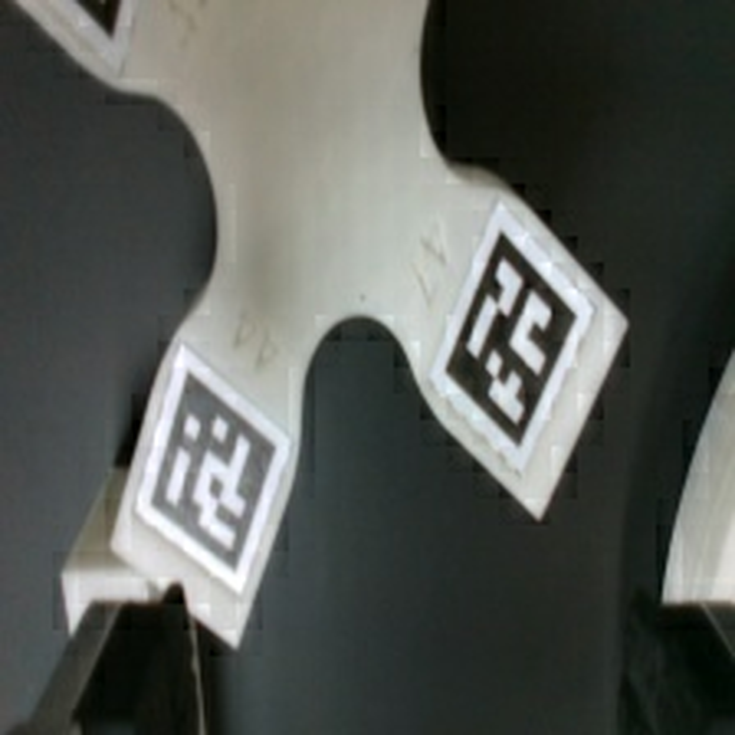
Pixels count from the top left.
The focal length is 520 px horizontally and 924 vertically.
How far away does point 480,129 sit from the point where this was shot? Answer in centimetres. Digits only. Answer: 13.8
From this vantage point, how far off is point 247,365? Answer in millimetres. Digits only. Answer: 108
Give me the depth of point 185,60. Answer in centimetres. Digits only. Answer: 9.5
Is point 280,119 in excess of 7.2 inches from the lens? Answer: No.
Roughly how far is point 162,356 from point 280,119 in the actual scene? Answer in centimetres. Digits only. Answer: 7.0
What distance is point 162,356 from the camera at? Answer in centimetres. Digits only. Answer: 14.8
